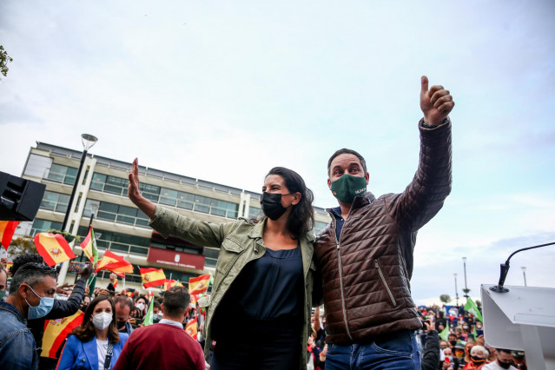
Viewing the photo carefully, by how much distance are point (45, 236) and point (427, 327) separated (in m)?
9.88

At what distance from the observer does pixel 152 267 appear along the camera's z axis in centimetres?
3412

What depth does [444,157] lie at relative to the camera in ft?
7.29

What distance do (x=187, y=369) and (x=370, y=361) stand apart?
76.7 inches

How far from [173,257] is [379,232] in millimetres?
34543

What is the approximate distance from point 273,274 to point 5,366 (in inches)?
76.1

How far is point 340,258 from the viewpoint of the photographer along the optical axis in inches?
100

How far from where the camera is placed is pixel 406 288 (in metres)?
2.34

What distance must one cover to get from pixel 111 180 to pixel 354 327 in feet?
127

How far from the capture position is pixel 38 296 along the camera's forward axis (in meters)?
3.39

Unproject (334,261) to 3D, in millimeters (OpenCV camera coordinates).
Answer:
(419, 561, 2588)

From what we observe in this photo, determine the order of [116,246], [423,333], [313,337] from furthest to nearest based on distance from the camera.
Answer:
1. [116,246]
2. [423,333]
3. [313,337]

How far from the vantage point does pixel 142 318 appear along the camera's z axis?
11195mm

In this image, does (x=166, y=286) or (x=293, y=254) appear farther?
(x=166, y=286)

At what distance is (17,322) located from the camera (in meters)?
2.70

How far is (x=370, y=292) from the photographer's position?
2289 mm

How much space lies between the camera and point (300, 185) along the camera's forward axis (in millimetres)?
3271

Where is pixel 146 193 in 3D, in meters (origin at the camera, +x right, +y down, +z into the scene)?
(-13.69, 0.86, 36.97)

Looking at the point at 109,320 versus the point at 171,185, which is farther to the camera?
the point at 171,185

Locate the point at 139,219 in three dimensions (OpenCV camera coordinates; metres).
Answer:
(-14.03, 3.49, 36.00)

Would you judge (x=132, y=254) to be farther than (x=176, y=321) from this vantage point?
Yes

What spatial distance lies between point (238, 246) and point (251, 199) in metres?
39.9

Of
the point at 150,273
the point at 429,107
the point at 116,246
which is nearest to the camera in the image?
the point at 429,107
